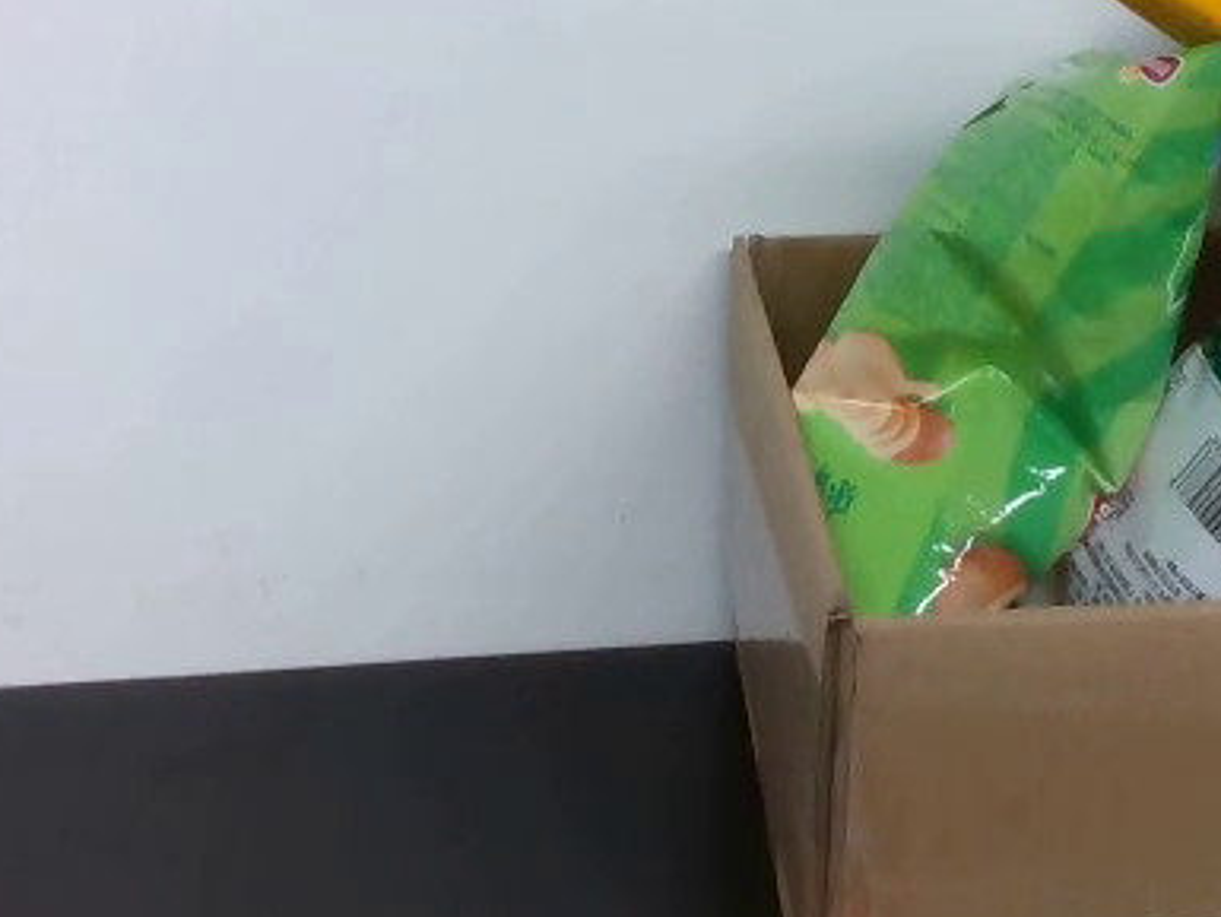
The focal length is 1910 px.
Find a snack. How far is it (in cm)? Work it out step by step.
Position in the image: (975, 391)
Edges: (885, 235), (1159, 395)
Span in the image = √((1159 − 885)² + (395 − 235)²) = 317 px
Real span ≈ 8.1 cm
Depth = focal length × real span / span in the image = 1910 × 8.1 / 317 = 48.8 cm
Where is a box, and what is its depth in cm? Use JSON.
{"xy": [1067, 836], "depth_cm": 44.1}
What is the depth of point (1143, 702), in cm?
42.4
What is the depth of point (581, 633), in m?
0.648
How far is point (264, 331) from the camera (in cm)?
57.7
